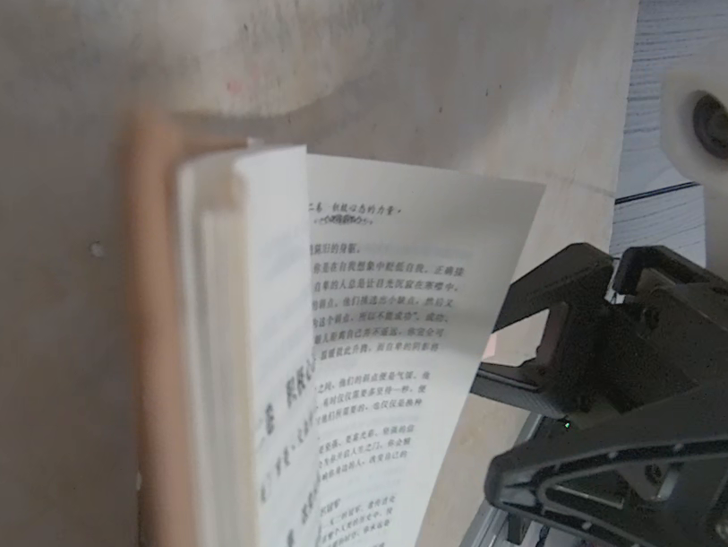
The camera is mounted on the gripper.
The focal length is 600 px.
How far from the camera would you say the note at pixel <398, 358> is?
The note at pixel <398, 358> sits about 22.3 centimetres away.
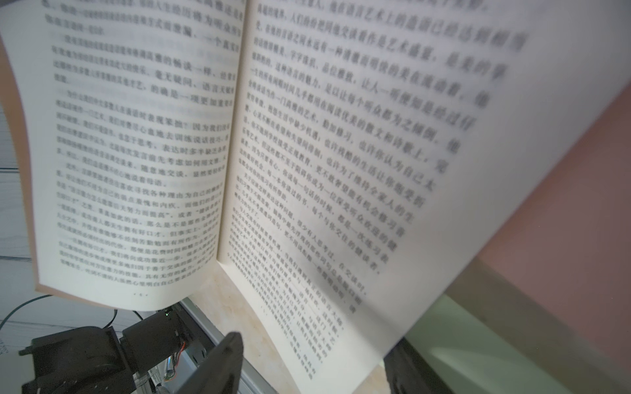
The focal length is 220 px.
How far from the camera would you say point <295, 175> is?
Point <295, 175> sits about 10.7 centimetres away.
